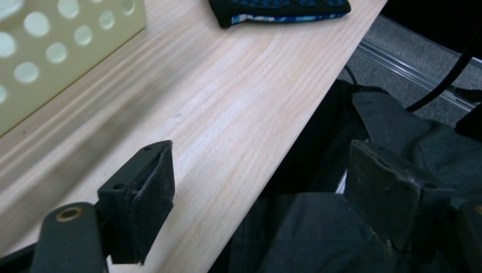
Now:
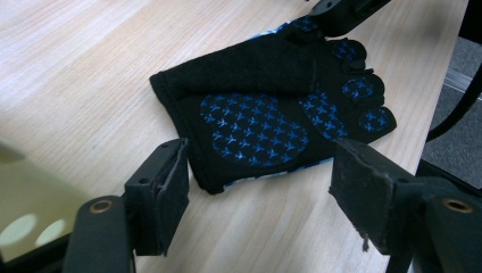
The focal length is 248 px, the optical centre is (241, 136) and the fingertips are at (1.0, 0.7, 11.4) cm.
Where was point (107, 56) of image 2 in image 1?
out of view
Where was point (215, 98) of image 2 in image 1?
out of view
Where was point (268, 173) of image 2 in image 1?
[261, 14]
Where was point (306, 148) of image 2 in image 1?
[288, 5]
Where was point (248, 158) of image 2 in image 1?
[249, 4]
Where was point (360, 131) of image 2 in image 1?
[325, 5]
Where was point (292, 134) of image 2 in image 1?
out of view
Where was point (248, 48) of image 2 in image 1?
out of view
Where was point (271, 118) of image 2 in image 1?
out of view
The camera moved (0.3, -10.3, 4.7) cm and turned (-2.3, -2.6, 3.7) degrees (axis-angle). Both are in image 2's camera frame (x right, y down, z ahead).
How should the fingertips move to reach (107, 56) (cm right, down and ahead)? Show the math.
Same point in image 1: out of view, so can't triangulate
Depth by eye ≈ 14.4 cm
Right of the camera = (x - centre x) * depth / focal length = (107 - 241) * 14.4 / 248 = -7.8 cm
Down from the camera = (y - centre y) * depth / focal length = (56 - 136) * 14.4 / 248 = -4.6 cm
From the fingertips = (right, down, depth) - fingertips = (-7.8, -4.6, 14.4) - (1.0, 0.7, 11.4) = (-8.8, -5.3, 3.0) cm
Between the fingers? no
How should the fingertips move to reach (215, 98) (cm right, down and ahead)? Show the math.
Same point in image 1: out of view, so can't triangulate
Depth by eye ≈ 12.3 cm
Right of the camera = (x - centre x) * depth / focal length = (215 - 241) * 12.3 / 248 = -1.3 cm
Down from the camera = (y - centre y) * depth / focal length = (98 - 136) * 12.3 / 248 = -1.9 cm
From the fingertips = (right, down, depth) - fingertips = (-1.3, -1.9, 12.3) - (1.0, 0.7, 11.4) = (-2.3, -2.6, 0.9) cm
Between the fingers? no
